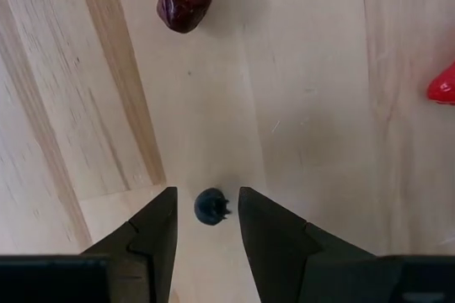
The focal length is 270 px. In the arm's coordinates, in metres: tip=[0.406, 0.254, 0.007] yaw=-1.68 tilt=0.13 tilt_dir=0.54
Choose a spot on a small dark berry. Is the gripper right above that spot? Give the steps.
Small dark berry: pixel (211, 206)
Going straight down, the gripper lands at: (213, 193)
Offset right in the image ≈ 0.000 m
Offset up in the image ≈ -0.005 m
Image right, in the arm's axes = (cos(yaw), sin(yaw)) = (cos(-1.68), sin(-1.68)) = (-0.109, -0.994)
Image up, in the arm's axes = (-sin(yaw), cos(yaw)) = (0.994, -0.109)
Move = offset right · image right + offset up · image up = 0.000 · (-0.109, -0.994) + (-0.005) · (0.994, -0.109) = (-0.005, 0.001) m
Target = tip + move = (0.406, 0.254) + (-0.005, 0.001) = (0.401, 0.255) m
Length of the move = √((-0.005)² + 0.001²) = 0.005 m
Lined up (within 0.02 m)? 0.005 < 0.02, so yes
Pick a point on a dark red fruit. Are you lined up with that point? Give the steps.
Dark red fruit: pixel (184, 13)
Going straight down, the gripper lands at: (213, 193)
Offset right in the image ≈ -0.011 m
Offset up in the image ≈ 0.068 m
Image right, in the arm's axes = (cos(yaw), sin(yaw)) = (cos(-1.68), sin(-1.68)) = (-0.109, -0.994)
Image up, in the arm's axes = (-sin(yaw), cos(yaw)) = (0.994, -0.109)
Move = offset right · image right + offset up · image up = -0.011 · (-0.109, -0.994) + 0.068 · (0.994, -0.109) = (0.069, 0.004) m
Target = tip + move = (0.406, 0.254) + (0.069, 0.004) = (0.475, 0.258) m
Length of the move = √(0.069² + 0.004²) = 0.069 m
Lined up (within 0.02 m)? 0.069 ≥ 0.02, so no
